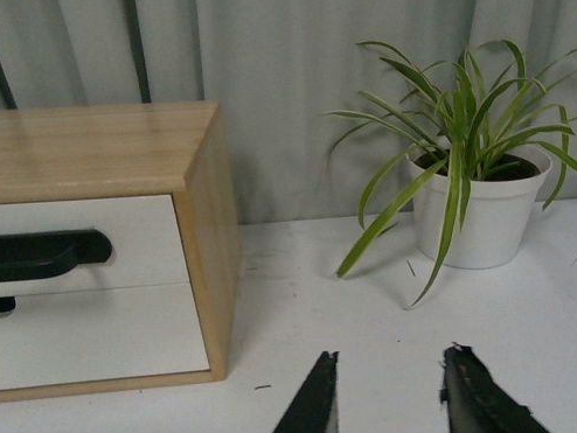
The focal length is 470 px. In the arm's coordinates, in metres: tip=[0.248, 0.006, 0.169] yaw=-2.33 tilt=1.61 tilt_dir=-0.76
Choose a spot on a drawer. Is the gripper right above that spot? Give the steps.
Drawer: at (139, 224)
Going straight down, the gripper lands: below the image
Gap right in the image ~ -0.155 m
Gap up in the image ~ 0.248 m
Image right, in the arm's axes = (cos(yaw), sin(yaw)) = (cos(-2.33), sin(-2.33)) = (-0.688, -0.725)
Image up, in the arm's axes = (-sin(yaw), cos(yaw)) = (0.725, -0.688)
Move = gap right * image right + gap up * image up = -0.155 * (-0.688, -0.725) + 0.248 * (0.725, -0.688) = (0.286, -0.058) m
Target = tip + move = (0.248, 0.006) + (0.286, -0.058) = (0.534, -0.052) m
Distance to move = sqrt(0.286**2 + (-0.058)**2) = 0.292 m
Lined up (within 0.02 m)? 0.292 >= 0.02, so no
